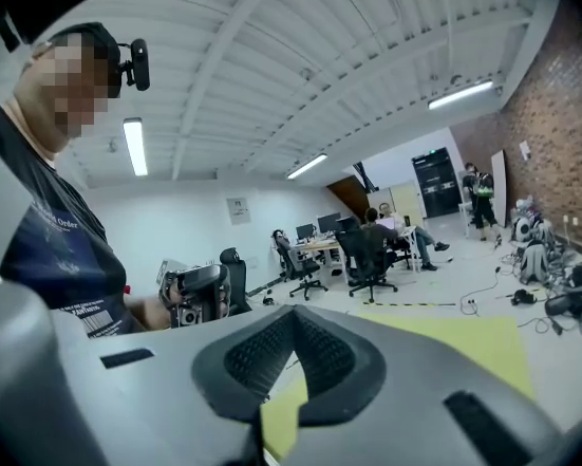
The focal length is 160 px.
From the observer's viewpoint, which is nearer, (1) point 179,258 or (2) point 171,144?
(2) point 171,144

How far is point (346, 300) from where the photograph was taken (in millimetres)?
2089

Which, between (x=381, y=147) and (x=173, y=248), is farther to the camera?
(x=381, y=147)

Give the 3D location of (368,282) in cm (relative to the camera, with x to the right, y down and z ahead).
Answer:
(110.5, 71.5, 211.0)

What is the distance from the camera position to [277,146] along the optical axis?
2670 mm

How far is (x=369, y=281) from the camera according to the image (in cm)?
206.6

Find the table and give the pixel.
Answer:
(461,343)

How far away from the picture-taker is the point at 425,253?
200.0 centimetres

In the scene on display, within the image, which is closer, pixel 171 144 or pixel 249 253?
pixel 171 144

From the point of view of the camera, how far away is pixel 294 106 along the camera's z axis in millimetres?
1950

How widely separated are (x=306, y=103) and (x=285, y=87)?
47.5 cm

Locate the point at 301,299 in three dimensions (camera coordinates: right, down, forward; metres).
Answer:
(0.174, 1.104, 2.532)

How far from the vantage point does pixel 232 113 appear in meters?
1.81

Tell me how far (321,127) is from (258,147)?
127.4 cm

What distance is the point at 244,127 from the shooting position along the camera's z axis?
218.0 centimetres

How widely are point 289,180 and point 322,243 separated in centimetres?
243.3

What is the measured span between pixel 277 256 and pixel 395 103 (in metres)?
4.03

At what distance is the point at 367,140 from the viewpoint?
3220 millimetres
